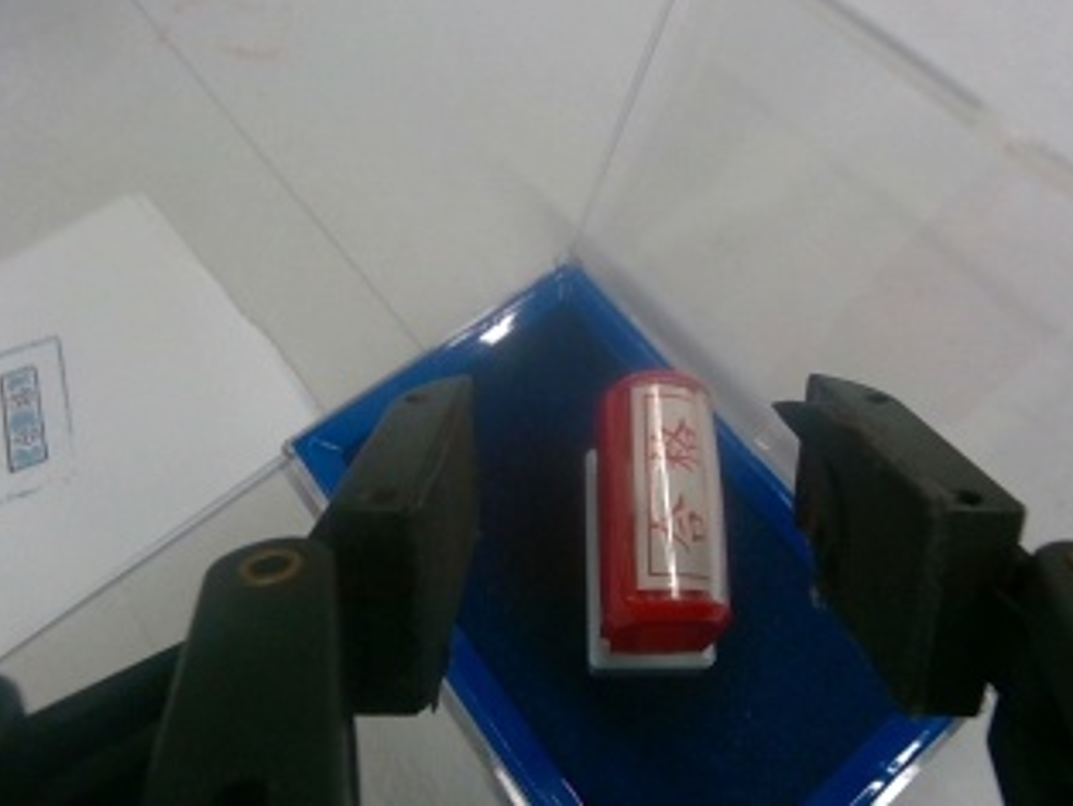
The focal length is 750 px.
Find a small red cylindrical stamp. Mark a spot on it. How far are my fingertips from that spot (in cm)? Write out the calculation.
Where the fingertips would meet: at (630, 437), depth ≈ 11.2 cm
Small red cylindrical stamp: at (659, 495), depth ≈ 13.3 cm
Ahead = object depth - fingertip depth = 13.3 - 11.2 = 2.1 cm
Right of the fingertips ≈ 0.7 cm
Down from the fingertips ≈ 1.2 cm
Straight-line distance = √(ahead² + right² + down²) = √(2.1² + 0.7² + 1.2²) = 2.5 cm
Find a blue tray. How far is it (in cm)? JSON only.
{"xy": [783, 728], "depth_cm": 14.5}
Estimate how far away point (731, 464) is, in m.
0.168
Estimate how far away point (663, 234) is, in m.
0.216
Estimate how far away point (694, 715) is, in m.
0.147
